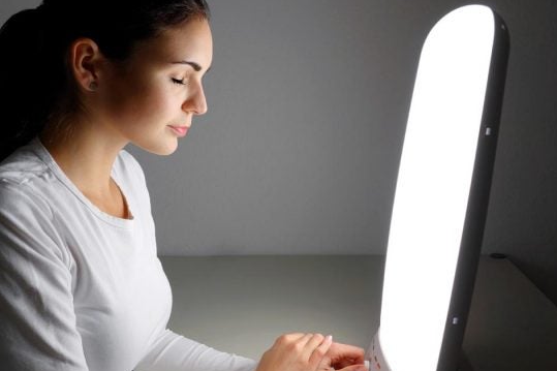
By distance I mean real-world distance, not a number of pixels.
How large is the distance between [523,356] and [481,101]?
554mm

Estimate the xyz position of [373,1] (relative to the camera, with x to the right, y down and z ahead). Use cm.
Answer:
(17, -34, 133)

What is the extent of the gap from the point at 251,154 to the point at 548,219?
613 mm

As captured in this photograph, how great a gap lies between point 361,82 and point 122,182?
22.3 inches

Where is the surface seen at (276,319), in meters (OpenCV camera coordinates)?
(0.00, 0.22, 1.17)

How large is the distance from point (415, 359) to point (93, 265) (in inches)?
14.3

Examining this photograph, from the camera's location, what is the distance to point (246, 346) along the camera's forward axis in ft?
3.53

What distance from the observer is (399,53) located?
135 centimetres

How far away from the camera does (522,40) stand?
1351mm

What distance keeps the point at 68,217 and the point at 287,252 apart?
74 centimetres

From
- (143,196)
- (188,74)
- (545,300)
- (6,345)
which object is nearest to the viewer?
(6,345)

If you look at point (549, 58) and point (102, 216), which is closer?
point (102, 216)

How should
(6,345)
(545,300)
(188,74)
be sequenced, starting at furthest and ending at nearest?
(545,300) → (188,74) → (6,345)

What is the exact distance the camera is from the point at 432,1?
133cm

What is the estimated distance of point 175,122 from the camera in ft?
2.76

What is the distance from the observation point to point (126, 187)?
0.98 m

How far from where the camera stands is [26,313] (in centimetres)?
70

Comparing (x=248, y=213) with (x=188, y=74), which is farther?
(x=248, y=213)

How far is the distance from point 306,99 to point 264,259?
328 mm

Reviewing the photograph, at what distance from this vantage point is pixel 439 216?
72 centimetres

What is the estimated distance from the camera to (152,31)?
2.56 feet

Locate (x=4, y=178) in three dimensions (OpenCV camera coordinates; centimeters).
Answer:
(-28, -1, 74)

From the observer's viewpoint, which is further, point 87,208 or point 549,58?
point 549,58
